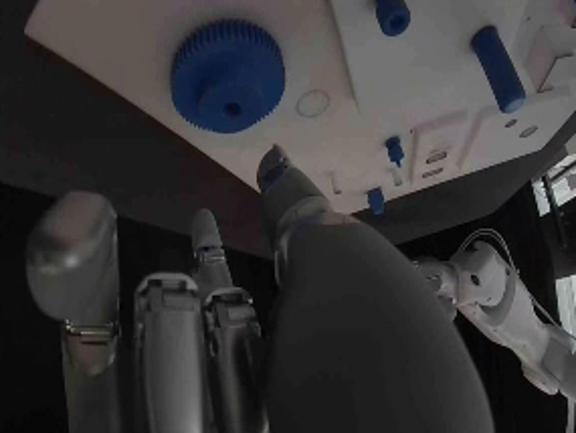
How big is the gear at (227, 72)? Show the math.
Physical size ~ 5.1 cm
Edge pixels: (227, 19), (227, 132)
Size in pixels = 132 - 19 = 113 px
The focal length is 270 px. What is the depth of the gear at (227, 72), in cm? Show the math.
Depth = focal length * physical size / size in pixels = 270 * 5.1 / 113 = 12.2 cm
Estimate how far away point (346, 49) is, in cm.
11.7
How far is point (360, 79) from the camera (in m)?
0.138
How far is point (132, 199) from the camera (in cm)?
24.4
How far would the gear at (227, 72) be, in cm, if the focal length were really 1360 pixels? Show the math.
Depth = focal length * physical size / size in pixels = 1360 * 5.1 / 113 = 61.4 cm
